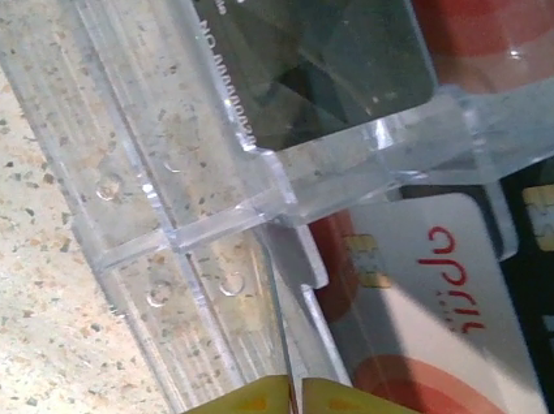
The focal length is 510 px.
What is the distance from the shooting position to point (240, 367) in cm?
16.9

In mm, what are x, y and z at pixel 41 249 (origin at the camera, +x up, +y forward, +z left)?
(-13, 158, 72)

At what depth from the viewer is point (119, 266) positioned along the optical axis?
0.527 feet

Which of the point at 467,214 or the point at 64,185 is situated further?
the point at 64,185

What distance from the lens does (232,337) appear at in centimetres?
16.7

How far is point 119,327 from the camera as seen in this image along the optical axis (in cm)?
16.3

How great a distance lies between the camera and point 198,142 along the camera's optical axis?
0.16 metres

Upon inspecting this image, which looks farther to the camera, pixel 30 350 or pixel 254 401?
pixel 30 350

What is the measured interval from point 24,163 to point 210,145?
5.6cm

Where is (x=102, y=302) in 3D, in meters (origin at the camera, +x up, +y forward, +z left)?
(-0.030, 0.162, 0.055)

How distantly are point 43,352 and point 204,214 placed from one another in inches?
2.64

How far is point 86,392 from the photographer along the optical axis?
6.48 inches

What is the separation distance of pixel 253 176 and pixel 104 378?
3.18 inches

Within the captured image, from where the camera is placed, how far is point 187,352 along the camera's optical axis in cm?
16.6

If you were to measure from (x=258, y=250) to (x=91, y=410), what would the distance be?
75mm

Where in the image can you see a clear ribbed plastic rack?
(107,143)

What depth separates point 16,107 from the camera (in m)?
0.15
